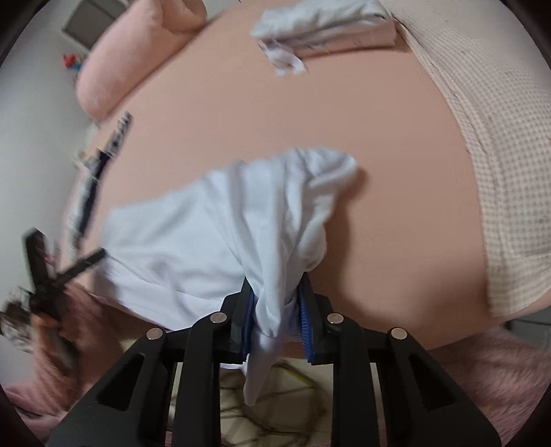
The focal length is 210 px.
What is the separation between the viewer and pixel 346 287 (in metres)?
0.15

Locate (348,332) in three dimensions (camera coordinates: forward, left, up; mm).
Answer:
(68, -28, -40)

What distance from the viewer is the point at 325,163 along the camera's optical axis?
15.3 centimetres

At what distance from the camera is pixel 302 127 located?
0.704 ft

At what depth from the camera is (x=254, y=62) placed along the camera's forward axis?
1.020ft

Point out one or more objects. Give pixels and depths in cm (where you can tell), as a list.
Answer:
- pink pillow (131, 58)
- white garment (206, 248): 17.0 cm
- cream waffle blanket (499, 154)

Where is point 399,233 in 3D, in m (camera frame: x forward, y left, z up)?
(0.144, -0.098, -0.006)

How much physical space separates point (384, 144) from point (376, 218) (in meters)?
0.07

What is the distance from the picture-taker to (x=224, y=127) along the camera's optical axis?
0.28m

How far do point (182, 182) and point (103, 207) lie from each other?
0.36 meters

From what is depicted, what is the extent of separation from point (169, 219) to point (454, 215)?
26.3 centimetres

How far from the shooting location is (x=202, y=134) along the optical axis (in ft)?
0.97

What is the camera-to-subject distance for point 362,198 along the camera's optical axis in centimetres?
16.6

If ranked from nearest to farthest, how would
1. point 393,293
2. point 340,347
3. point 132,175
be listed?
point 340,347 < point 393,293 < point 132,175

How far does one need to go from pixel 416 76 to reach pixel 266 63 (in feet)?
0.81

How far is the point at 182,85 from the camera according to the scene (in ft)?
1.41

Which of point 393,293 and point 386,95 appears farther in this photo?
point 386,95

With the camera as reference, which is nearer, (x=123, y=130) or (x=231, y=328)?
(x=231, y=328)
